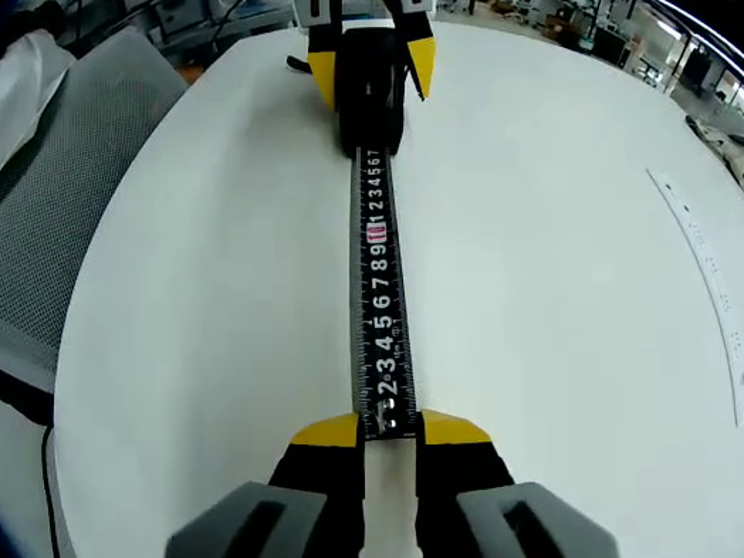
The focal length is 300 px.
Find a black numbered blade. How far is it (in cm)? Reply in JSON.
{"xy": [385, 394], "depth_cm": 11.8}
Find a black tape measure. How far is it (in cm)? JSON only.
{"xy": [369, 70], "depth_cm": 15.5}
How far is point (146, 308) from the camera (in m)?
0.14
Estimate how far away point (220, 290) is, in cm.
15.3
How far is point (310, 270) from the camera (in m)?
0.16
